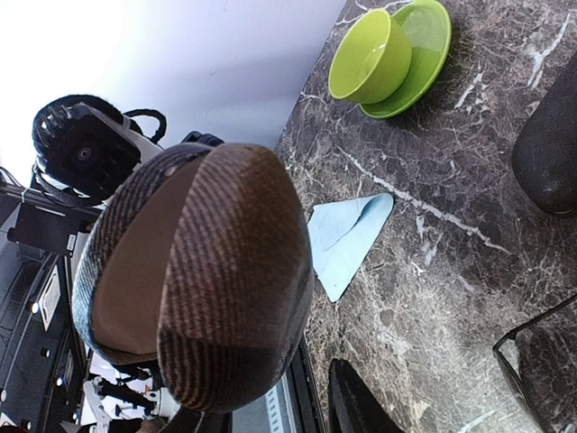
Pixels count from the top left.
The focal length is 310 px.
### you need to point at the green cup at (361, 58) - up or down in your camera picture?
up

### State the distance between the gripper fingertips and the light blue cloth at (343, 227). Report lengths in centimeters.
25.8

### Tell me which way, left or right, the TCP should go for the green cup at (361, 58).
right

### Along the direction of approach, how far does the green cup at (361, 58) lie ahead of the tips? Report lengths in centimeters.
31.7

